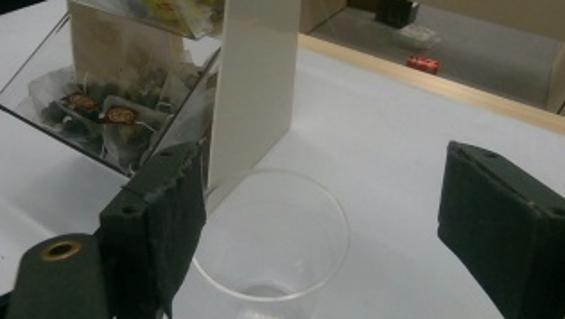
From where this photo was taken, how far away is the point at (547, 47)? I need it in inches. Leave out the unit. 79.3
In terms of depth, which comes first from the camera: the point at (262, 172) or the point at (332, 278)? point at (262, 172)
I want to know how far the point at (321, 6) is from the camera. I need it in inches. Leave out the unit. 78.2
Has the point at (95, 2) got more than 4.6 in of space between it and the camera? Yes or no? Yes.
